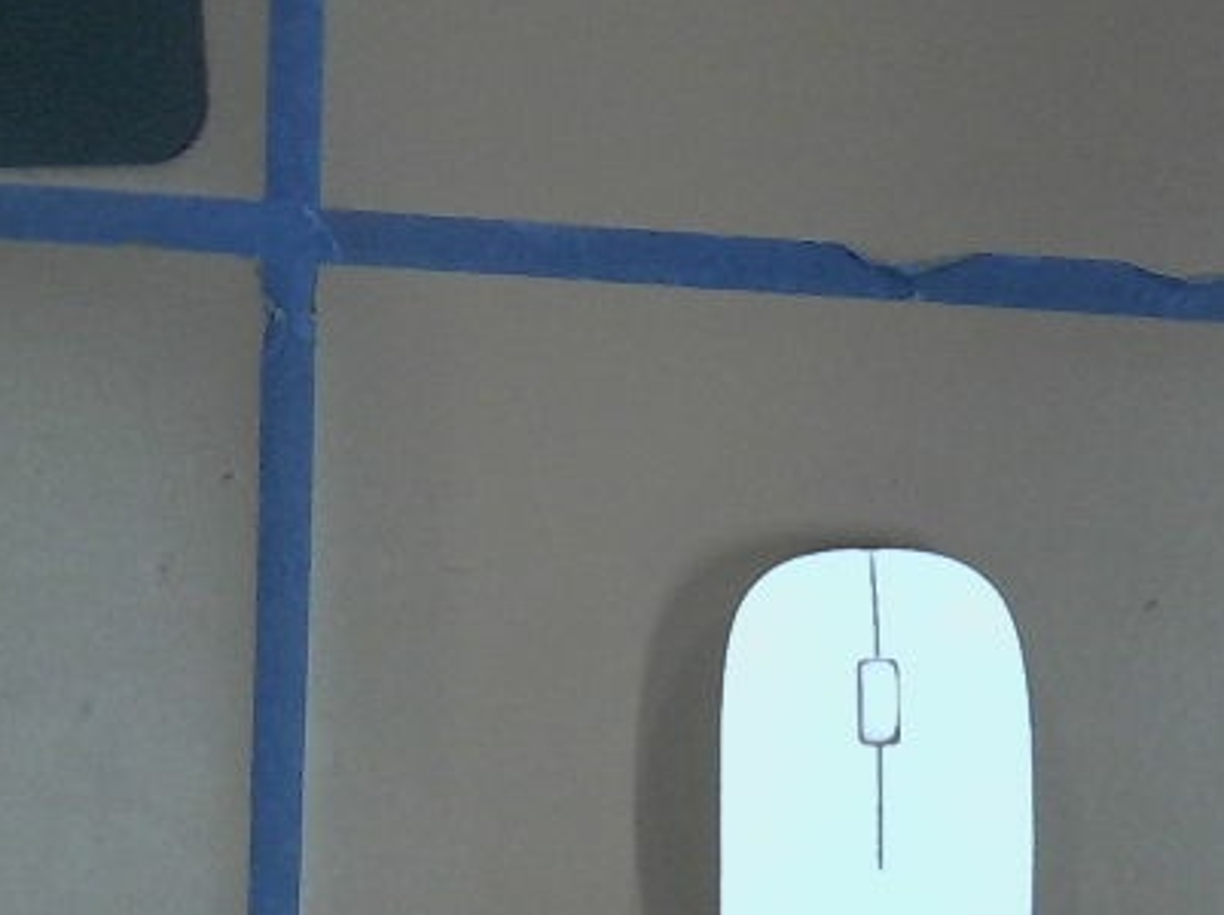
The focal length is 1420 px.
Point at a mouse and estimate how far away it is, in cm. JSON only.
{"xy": [877, 785], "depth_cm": 24.7}
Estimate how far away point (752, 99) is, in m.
0.254
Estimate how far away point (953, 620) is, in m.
0.250
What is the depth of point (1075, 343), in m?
0.263
